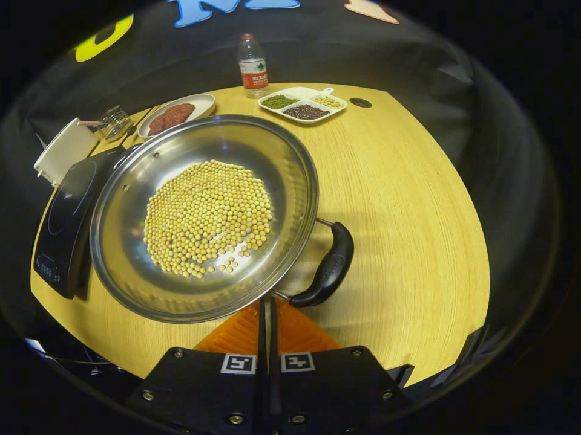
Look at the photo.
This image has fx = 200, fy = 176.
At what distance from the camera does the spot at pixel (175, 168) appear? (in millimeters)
236 mm
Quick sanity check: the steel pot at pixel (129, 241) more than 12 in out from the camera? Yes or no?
no
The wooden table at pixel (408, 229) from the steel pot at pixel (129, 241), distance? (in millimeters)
360 mm
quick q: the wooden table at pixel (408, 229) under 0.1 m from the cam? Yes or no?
no
